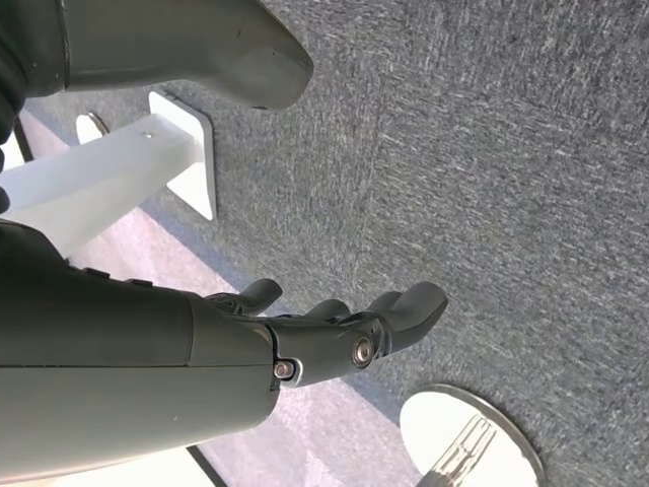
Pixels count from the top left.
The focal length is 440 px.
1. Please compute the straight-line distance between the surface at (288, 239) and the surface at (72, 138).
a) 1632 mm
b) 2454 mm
a
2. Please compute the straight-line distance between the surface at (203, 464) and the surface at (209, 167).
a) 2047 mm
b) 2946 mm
a
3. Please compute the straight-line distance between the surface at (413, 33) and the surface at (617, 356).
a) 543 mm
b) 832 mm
a
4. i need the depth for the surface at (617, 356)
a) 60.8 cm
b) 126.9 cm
a
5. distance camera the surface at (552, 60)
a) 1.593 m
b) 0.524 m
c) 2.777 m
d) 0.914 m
b
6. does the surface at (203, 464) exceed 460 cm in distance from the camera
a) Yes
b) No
b
